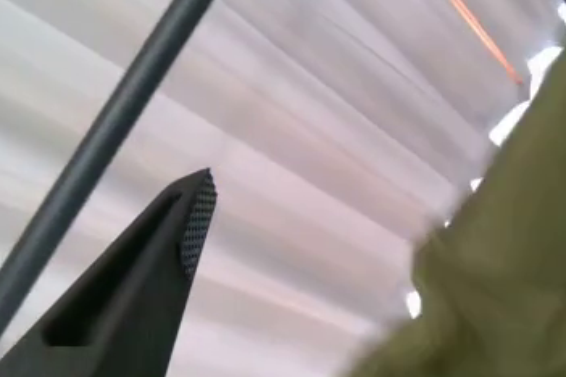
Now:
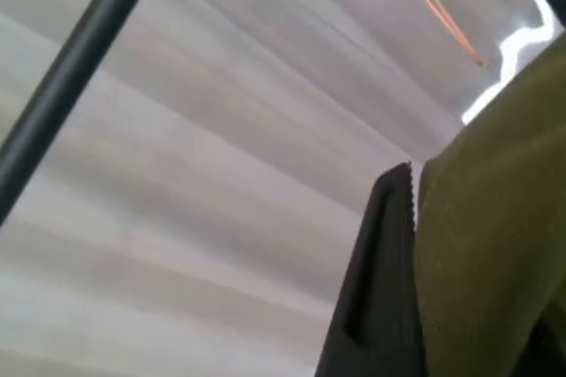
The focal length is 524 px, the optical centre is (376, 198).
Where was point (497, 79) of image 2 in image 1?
[526, 97]
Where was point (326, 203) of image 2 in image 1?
[355, 216]
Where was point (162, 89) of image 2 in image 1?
[202, 103]
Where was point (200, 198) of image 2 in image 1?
[235, 209]
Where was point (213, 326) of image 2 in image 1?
[243, 333]
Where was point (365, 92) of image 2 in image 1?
[396, 108]
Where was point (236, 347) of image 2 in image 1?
[264, 354]
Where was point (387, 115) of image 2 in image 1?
[417, 131]
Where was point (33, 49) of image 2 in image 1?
[85, 64]
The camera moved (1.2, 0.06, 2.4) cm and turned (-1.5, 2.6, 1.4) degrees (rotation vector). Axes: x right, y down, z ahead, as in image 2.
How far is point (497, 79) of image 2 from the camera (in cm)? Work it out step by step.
In image 1: (526, 97)
Lens distortion: small
Without the rotation = (526, 97) rotated by (1.5, -2.6, -1.4) degrees = (499, 81)
Parallax in x = 499 - 497 = 2 px, too small to triangulate
Depth ~ 159.6 cm
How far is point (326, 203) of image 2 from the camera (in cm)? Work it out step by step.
In image 1: (355, 216)
Lens distortion: small
Without the rotation = (355, 216) rotated by (1.5, -2.6, -1.4) degrees = (331, 203)
Parallax in x = 331 - 326 = 5 px, too small to triangulate
Depth ~ 130.0 cm
